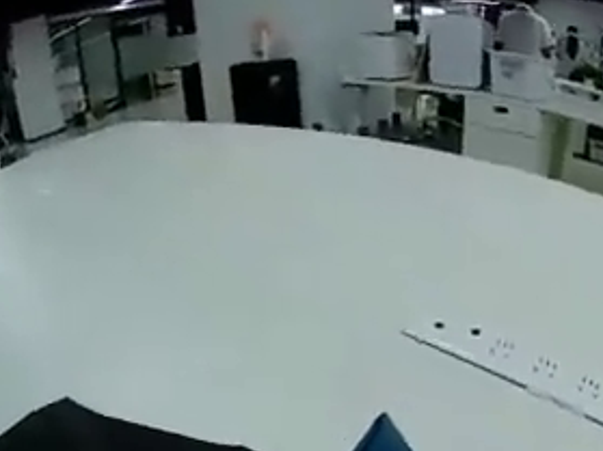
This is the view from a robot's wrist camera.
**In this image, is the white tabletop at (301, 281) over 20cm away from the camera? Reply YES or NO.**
YES.

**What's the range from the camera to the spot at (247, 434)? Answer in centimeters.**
29.6cm.

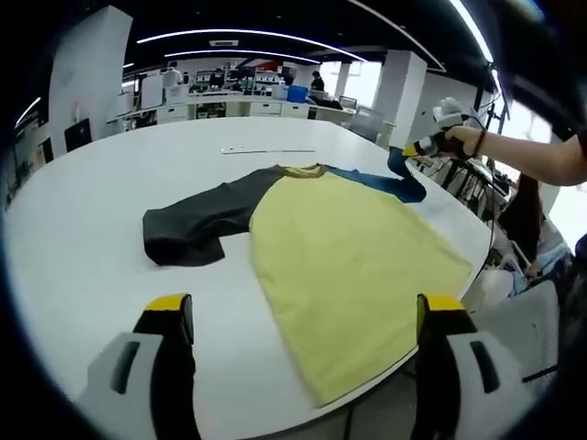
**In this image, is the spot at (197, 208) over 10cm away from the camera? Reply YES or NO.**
YES.

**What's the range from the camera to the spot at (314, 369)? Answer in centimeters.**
13.6cm.

